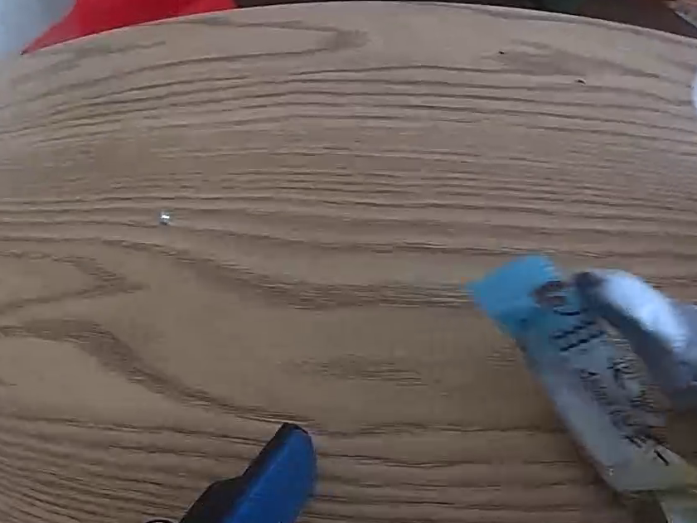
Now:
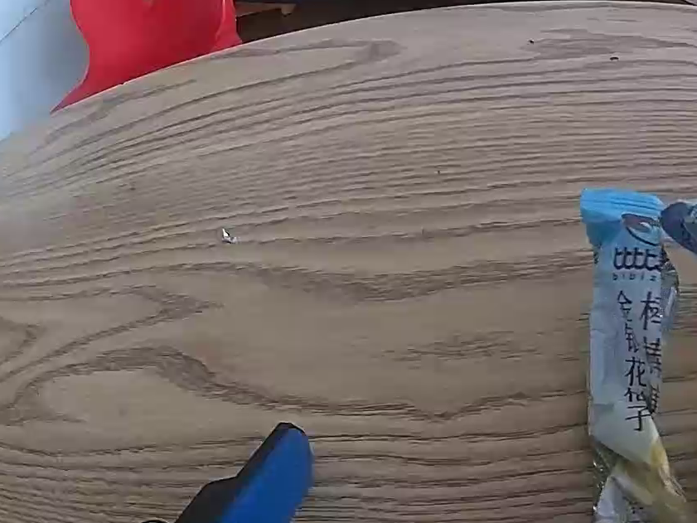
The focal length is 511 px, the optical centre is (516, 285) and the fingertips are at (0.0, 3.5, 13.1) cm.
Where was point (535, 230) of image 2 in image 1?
[462, 255]
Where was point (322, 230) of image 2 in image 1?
[256, 226]
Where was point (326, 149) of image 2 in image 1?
[272, 140]
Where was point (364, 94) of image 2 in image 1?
[318, 86]
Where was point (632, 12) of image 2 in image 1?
[609, 34]
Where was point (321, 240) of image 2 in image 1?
[253, 237]
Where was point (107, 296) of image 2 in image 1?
[46, 261]
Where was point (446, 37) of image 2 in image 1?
[410, 35]
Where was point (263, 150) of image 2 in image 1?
[212, 131]
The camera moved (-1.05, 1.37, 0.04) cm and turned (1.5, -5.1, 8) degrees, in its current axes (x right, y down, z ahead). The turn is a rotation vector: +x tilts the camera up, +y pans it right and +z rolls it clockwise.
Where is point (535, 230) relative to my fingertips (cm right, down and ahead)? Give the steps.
In image 1: (462, 255)
Lens distortion: small
Corrected for the turn = (462, 255) rotated by (-1.5, 5.1, -8) degrees = (505, 273)
Disparity in y = 273 − 230 = 43 px
Pixels from centre = 273 − 285 = -12 px
Depth = (focal length × move down − pixels from centre × move ahead) ÷ disparity = (511 × 1.37 − (-12) × 0.04) ÷ 43 = (700.07 − (-0.48)) ÷ 43 = 700.55 ÷ 43 = 16.3 cm
Right of the camera = (x − centre x) × depth ÷ focal length = (535 − 516) × 16.3 ÷ 511 = 0.6 cm
Down from the camera = (y − centre y) × depth ÷ focal length = (230 − 285) × 16.3 ÷ 511 = -1.8 cm
From the fingertips = (right, down, depth) − fingertips = (0.6, -1.8, 16.3) − (0.0, 3.5, 13.1) = (0.6, -5.3, 3.2) cm
Between the fingers? no
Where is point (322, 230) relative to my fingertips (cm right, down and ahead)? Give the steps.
In image 1: (256, 226)
Lens distortion: noticeable, but triangulation still works here
Corrected for the turn = (256, 226) rotated by (-1.5, 5.1, -8) degrees = (307, 274)
Disparity in y = 274 − 230 = 44 px
Pixels from centre = 274 − 285 = -11 px
Depth = (focal length × move down − pixels from centre × move ahead) ÷ disparity = (511 × 1.37 − (-11) × 0.04) ÷ 44 = (700.07 − (-0.44)) ÷ 44 = 700.51 ÷ 44 = 15.9 cm
Right of the camera ≈ -6.4 cm
Down from the camera ≈ -1.8 cm
From the fingertips = (right, down, depth) − fingertips = (-6.4, -1.8, 15.9) − (0.0, 3.5, 13.1) = (-6.4, -5.3, 2.8) cm
Between the fingers? no
